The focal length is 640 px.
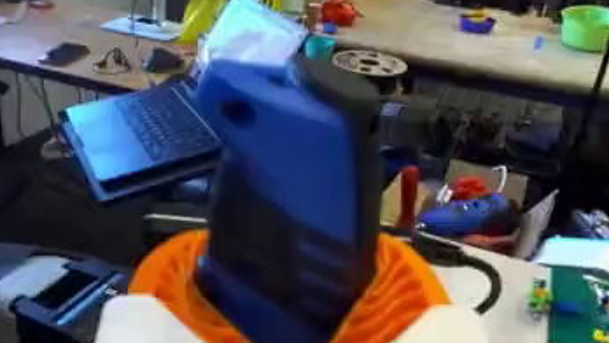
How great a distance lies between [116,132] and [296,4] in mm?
1351

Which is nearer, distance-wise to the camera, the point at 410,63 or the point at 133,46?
the point at 133,46

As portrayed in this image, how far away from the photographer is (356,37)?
222.9 cm

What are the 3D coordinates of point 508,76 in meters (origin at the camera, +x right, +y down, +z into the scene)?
(0.639, -0.299, 2.060)

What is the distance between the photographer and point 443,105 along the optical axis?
10.145 ft

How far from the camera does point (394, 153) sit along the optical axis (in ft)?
8.68

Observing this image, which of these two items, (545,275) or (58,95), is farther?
(58,95)

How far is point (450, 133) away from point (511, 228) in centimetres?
189.3

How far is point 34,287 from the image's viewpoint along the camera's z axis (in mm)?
388

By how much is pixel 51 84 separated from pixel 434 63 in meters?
1.81

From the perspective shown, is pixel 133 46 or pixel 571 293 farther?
pixel 133 46

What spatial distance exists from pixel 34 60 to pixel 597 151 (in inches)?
79.27

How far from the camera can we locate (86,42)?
6.194ft

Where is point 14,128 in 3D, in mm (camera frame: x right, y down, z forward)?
(-1312, -194, 2850)

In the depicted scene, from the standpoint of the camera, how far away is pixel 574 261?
0.89 metres

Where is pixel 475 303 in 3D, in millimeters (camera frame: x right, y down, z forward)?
(200, 156, 758)

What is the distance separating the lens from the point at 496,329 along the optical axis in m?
0.72

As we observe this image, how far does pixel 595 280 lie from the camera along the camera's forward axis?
829 millimetres

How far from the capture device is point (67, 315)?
37.0cm

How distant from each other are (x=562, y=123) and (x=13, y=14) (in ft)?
7.62

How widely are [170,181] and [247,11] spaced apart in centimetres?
39.3

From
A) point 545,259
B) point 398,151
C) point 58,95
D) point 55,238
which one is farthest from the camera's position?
point 58,95

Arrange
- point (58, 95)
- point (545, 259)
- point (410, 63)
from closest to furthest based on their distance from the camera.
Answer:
point (545, 259) < point (410, 63) < point (58, 95)
